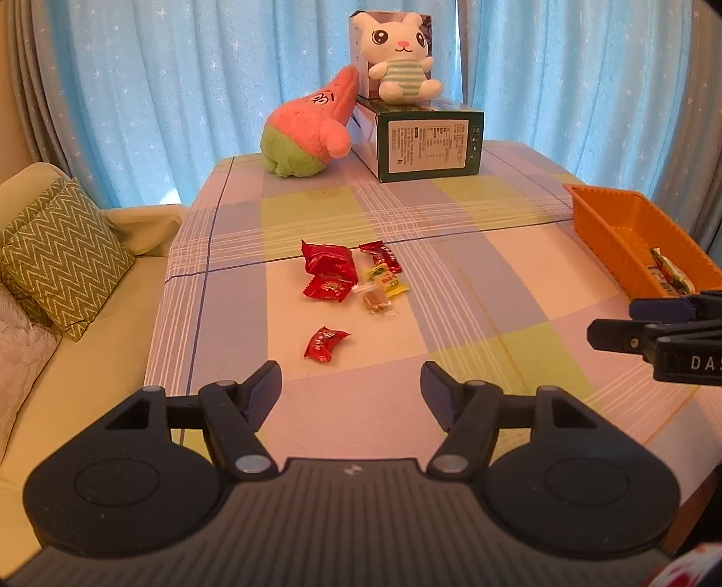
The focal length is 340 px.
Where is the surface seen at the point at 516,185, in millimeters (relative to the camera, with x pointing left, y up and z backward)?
(-311, 190, -570)

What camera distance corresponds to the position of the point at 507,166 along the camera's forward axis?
642 millimetres

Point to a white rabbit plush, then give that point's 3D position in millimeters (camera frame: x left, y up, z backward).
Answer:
(400, 54), at (-78, 382, -463)

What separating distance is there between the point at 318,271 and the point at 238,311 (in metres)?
0.097

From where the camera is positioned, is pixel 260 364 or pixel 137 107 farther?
pixel 137 107

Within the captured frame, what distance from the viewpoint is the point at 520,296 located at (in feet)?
1.157

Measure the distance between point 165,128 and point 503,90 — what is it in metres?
1.032

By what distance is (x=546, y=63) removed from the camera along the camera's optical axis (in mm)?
667

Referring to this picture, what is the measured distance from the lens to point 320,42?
2.348 feet

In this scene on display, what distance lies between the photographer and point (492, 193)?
0.542 meters

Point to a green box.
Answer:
[429, 145]

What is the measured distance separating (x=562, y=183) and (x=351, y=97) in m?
0.467

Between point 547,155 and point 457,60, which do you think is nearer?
point 457,60

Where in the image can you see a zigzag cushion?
[59,258]

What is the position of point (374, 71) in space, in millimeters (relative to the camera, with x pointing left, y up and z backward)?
(-36, 352, -477)

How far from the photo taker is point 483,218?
0.476 m

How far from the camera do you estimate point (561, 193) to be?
549 mm

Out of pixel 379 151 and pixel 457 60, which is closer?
pixel 379 151

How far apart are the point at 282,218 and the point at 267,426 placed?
0.318m

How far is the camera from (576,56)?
2.030 feet

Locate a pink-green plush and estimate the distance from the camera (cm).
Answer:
(307, 136), 53.7 cm

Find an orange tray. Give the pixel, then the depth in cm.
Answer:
[605, 226], 35.1 cm
